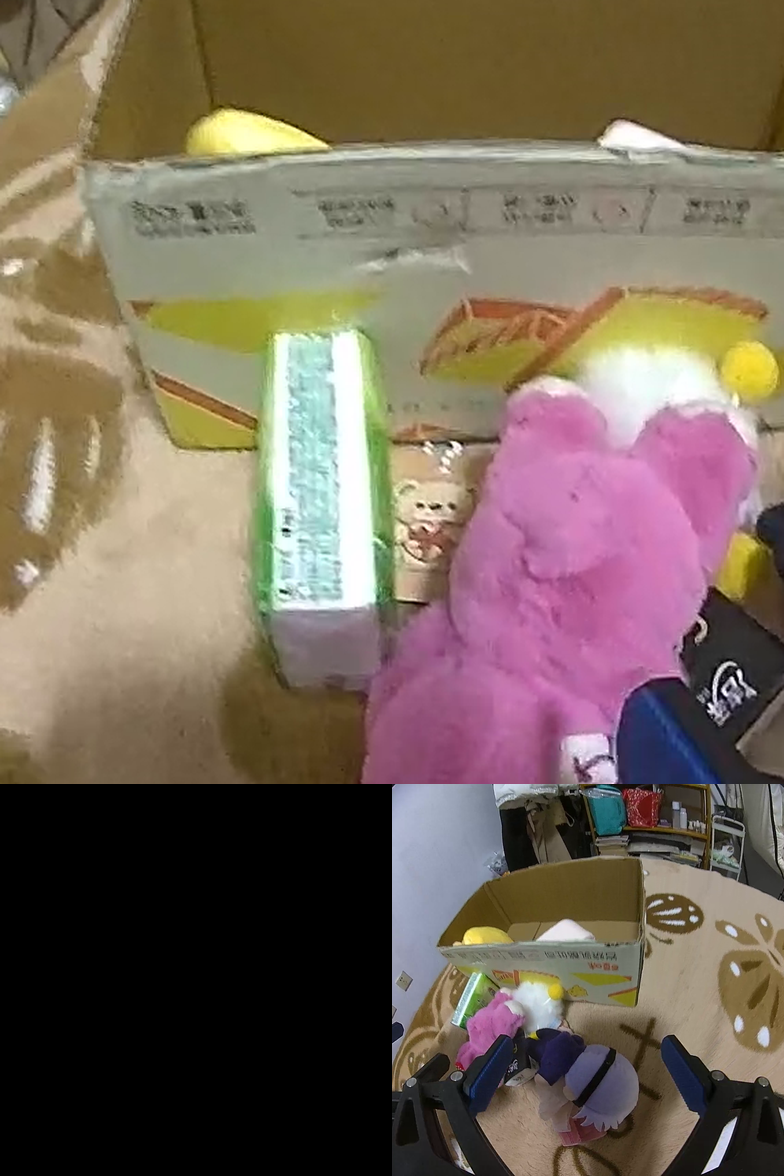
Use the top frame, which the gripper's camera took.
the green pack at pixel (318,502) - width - 3 centimetres
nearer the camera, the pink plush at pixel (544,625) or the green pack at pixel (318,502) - the pink plush
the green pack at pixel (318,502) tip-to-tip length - 9 centimetres
